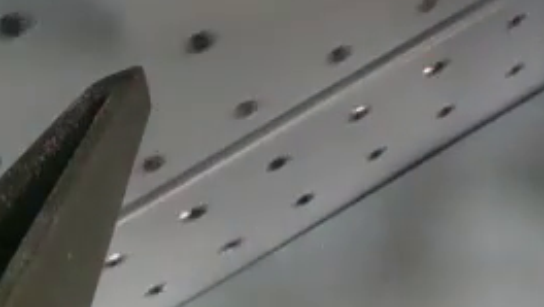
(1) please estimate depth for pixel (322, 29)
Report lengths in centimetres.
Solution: ~15 centimetres
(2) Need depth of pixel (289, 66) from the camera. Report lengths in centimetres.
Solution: ~15 centimetres
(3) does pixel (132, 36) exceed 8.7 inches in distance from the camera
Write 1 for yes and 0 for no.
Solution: 0
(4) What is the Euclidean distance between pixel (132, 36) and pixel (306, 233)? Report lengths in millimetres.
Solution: ~101 millimetres
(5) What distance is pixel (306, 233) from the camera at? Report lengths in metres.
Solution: ~0.21 metres
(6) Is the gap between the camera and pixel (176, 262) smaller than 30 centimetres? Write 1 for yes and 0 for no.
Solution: 1
